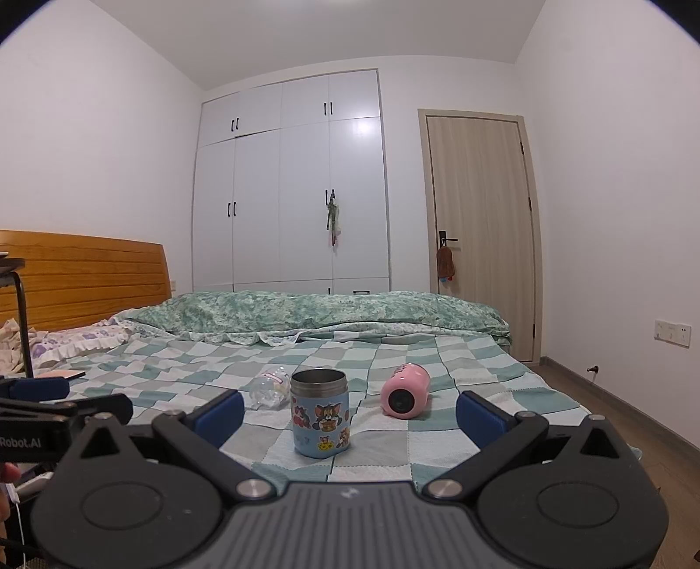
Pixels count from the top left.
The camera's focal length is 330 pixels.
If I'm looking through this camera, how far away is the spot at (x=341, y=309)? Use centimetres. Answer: 122.8 centimetres.
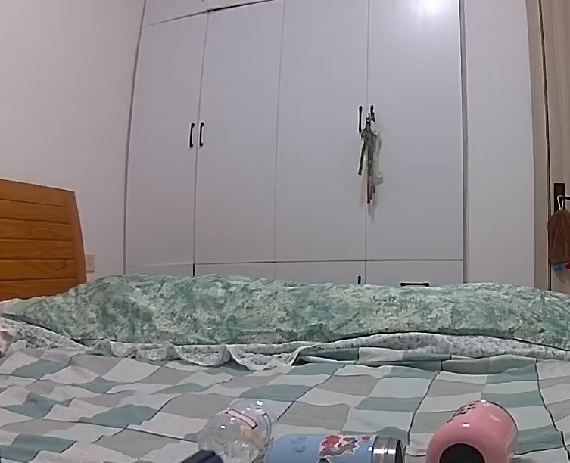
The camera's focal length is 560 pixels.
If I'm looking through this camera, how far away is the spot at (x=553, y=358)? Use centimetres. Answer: 96.9 centimetres.
